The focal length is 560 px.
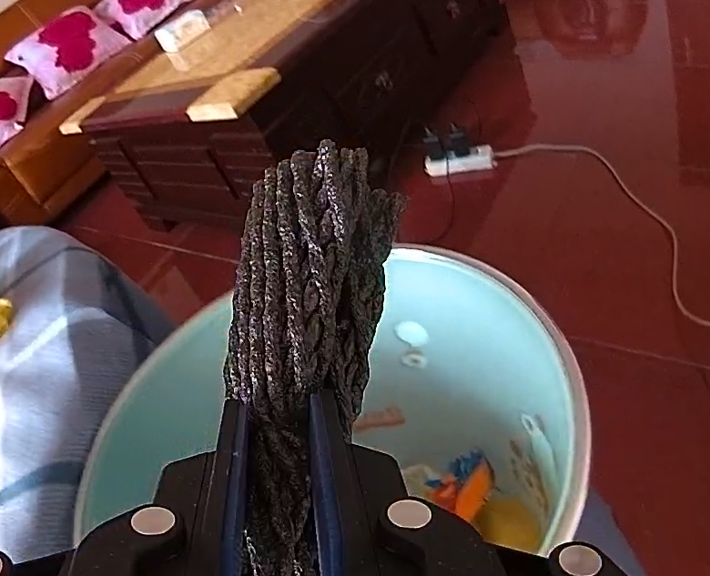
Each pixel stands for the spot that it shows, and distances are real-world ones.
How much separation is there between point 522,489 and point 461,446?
0.159 feet

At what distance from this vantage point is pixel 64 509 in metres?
0.22

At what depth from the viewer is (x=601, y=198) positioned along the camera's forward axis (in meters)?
1.09

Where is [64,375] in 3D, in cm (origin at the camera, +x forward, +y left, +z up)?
(26.9, 15.3, -4.8)

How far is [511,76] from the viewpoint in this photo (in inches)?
61.20

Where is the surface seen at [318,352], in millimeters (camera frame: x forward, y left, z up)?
(121, 8, -14)

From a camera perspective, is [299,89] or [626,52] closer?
[299,89]

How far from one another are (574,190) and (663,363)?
18.58 inches

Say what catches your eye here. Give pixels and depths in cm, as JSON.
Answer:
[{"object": "dark grey knitted rag", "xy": [309, 301], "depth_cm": 12.5}, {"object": "power strip", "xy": [460, 160], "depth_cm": 128.7}]

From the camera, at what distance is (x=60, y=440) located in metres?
0.24

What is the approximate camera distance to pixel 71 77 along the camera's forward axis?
2.06 m

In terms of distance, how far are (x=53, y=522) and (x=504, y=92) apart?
61.09 inches

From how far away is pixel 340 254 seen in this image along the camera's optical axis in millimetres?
128

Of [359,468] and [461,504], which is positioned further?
[461,504]

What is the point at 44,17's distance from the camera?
217.6cm

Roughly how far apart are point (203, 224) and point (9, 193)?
84.5cm

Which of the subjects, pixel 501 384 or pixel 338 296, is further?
pixel 501 384

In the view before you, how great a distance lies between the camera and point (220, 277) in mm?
1353
